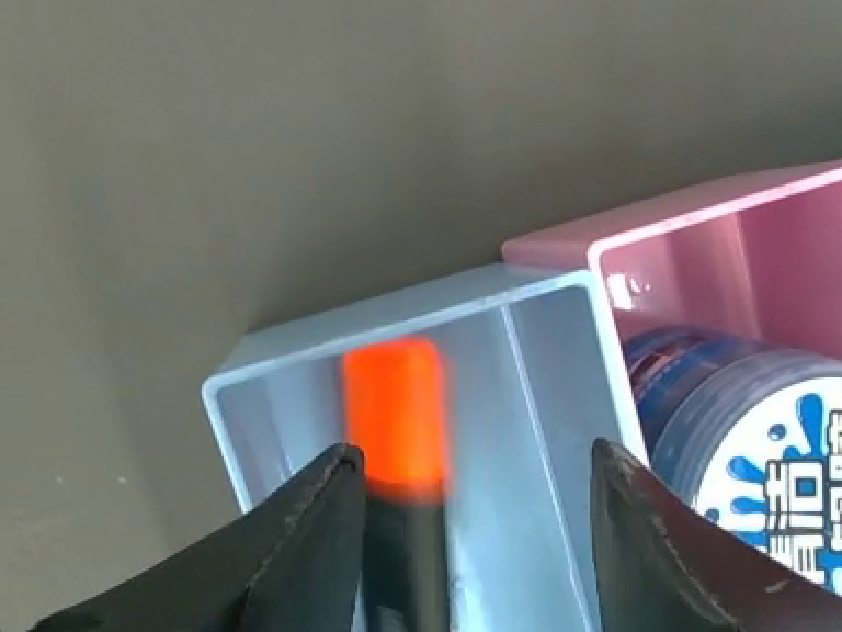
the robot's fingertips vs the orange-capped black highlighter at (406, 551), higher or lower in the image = higher
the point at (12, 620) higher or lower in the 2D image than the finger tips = lower
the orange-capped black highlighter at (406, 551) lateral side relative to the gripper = left
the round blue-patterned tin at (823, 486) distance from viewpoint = 18cm
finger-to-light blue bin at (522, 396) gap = 8cm
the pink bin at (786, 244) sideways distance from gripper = 8cm to the right
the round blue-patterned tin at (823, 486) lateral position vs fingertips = 7cm to the right
